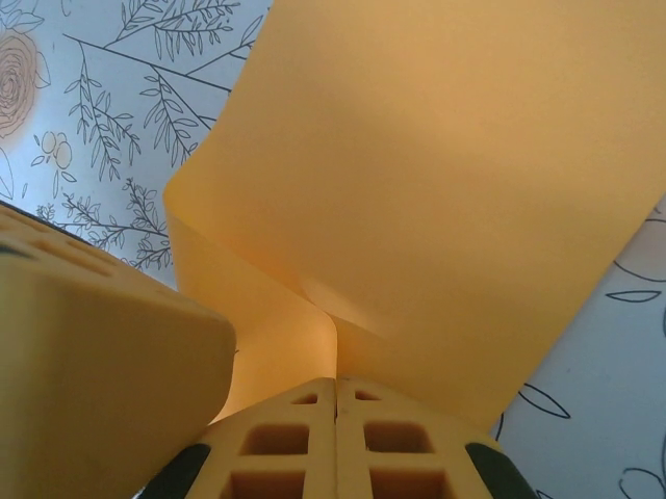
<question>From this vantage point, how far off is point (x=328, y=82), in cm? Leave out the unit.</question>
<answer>9.8</answer>
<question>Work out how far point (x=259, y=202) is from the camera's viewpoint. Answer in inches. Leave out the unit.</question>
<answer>4.2</answer>
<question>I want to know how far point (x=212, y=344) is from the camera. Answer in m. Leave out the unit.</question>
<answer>0.065</answer>
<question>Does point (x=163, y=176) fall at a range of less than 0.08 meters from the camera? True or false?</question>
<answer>false</answer>
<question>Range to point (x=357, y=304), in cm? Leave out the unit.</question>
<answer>9.3</answer>
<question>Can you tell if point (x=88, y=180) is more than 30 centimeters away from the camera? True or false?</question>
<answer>false</answer>
